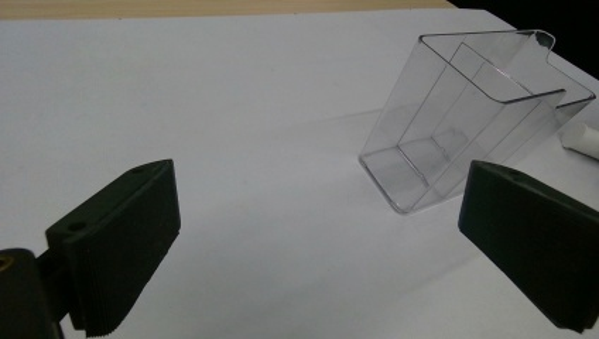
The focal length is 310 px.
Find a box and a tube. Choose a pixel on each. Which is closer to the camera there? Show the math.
Box: pixel (465, 127), depth: about 16.1 cm
Tube: pixel (582, 139), depth: about 29.7 cm
Comparison: 16.1 < 29.7
Closer to the camera: box
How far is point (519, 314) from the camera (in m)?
0.188
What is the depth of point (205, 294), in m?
0.159
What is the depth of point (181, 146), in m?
0.217
